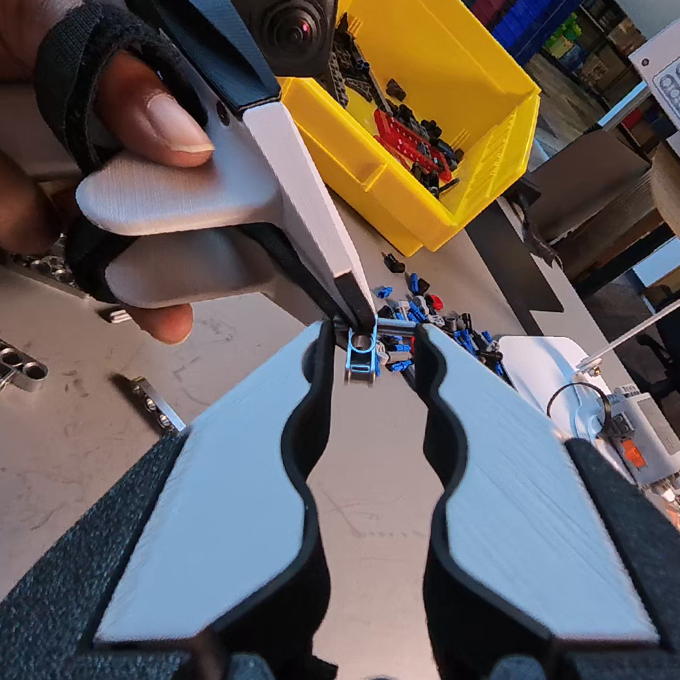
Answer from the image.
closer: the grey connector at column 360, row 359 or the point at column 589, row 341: the grey connector at column 360, row 359
